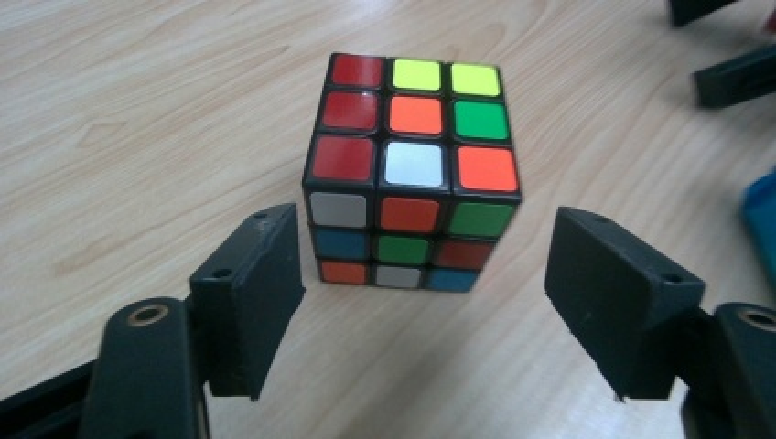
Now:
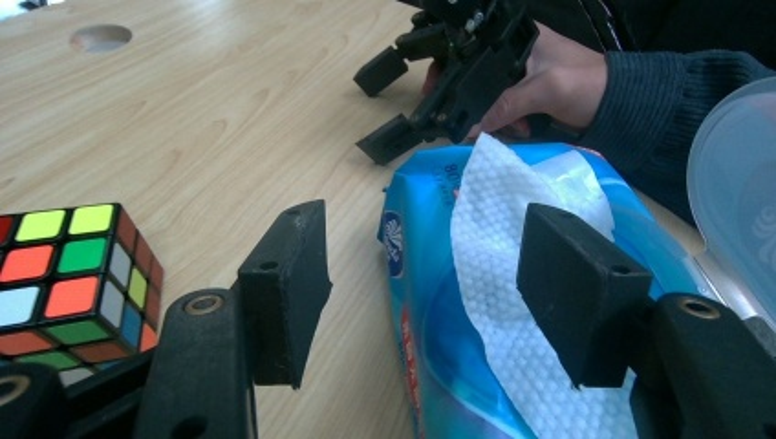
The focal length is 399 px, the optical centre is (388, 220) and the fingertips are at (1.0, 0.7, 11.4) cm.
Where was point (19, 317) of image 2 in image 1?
[429, 179]
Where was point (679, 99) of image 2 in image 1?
out of view
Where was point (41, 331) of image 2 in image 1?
[449, 205]
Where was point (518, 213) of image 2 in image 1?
out of view
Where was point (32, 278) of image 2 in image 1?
[428, 135]
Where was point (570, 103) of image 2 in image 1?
out of view
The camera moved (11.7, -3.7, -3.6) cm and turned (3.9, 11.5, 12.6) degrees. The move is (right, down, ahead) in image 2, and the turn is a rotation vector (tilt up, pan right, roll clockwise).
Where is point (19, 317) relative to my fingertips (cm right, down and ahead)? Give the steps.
Match in image 1: (429, 179)
Lens distortion: small
Without the rotation = (429, 179) rotated by (-3.9, -11.5, -12.6) degrees = (342, 207)
Shift in x = 342 - 19 = 323 px
Pixels from centre = 342 - 388 = -46 px
Depth = (focal length · move right - pixels from centre · move ahead) / shift = (399 · 11.7 - (-46) · (-3.6)) / 323 = (4668.3 - 165.6) / 323 = 4502.7 / 323 = 13.9 cm
Right of the camera = (x - centre x) · depth / focal length = (19 - 388) · 13.9 / 399 = -12.9 cm
Down from the camera = (y - centre y) · depth / focal length = (317 - 220) · 13.9 / 399 = 3.4 cm
From the fingertips = (right, down, depth) - fingertips = (-12.9, 3.4, 13.9) - (1.0, 0.7, 11.4) = (-13.9, 2.7, 2.5) cm
Is that point where the fingertips would close? no
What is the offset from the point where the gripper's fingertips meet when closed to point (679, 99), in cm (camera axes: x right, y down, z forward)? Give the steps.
Match in image 1: out of view, so can't triangulate
Depth by eye ≈ 23.8 cm
Right of the camera ≈ 17.6 cm
Down from the camera ≈ -7.3 cm
From the fingertips = (right, down, depth) - fingertips = (17.6, -7.3, 23.8) - (1.0, 0.7, 11.4) = (16.6, -8.0, 12.4) cm
Is that point where the fingertips would close? no
